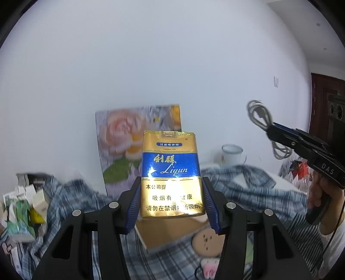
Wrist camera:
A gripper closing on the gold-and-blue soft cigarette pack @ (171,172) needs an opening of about 5 centimeters.
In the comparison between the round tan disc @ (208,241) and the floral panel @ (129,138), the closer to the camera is the round tan disc.
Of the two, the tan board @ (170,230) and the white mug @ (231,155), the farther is the white mug.
